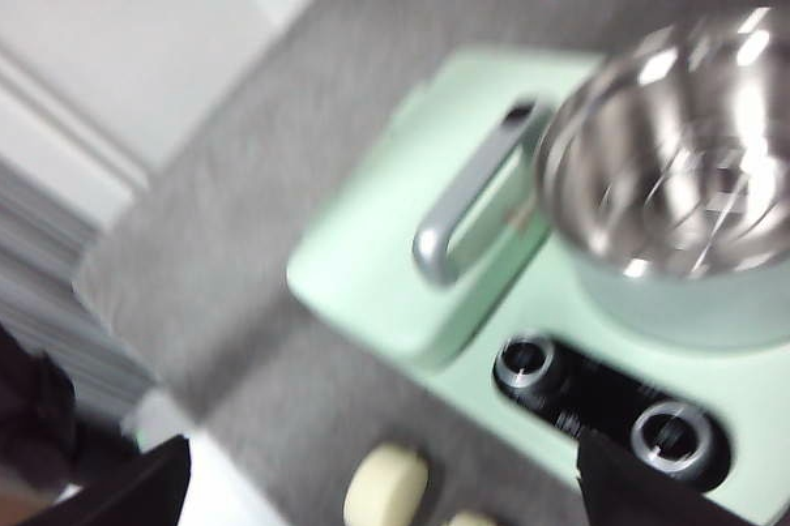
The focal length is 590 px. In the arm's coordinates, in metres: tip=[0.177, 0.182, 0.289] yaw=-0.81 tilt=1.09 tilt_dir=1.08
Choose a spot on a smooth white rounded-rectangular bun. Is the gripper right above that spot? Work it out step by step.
Smooth white rounded-rectangular bun: pixel (385, 492)
Going straight down, the gripper lands: below the image
Offset right in the image: about -0.131 m
Offset up in the image: about 0.082 m
Image right, in the arm's axes = (cos(yaw), sin(yaw)) = (cos(-0.81), sin(-0.81)) = (0.689, -0.724)
Image up, in the arm's axes = (-sin(yaw), cos(yaw)) = (0.724, 0.689)
Move = offset right * image right + offset up * image up = -0.131 * (0.689, -0.724) + 0.082 * (0.724, 0.689) = (-0.031, 0.151) m
Goal = tip + move = (0.177, 0.182) + (-0.031, 0.151) = (0.146, 0.333) m
Distance to move = sqrt((-0.031)^2 + 0.151^2) = 0.154 m
Lined up (within 0.02 m)? 0.154 >= 0.02, so no
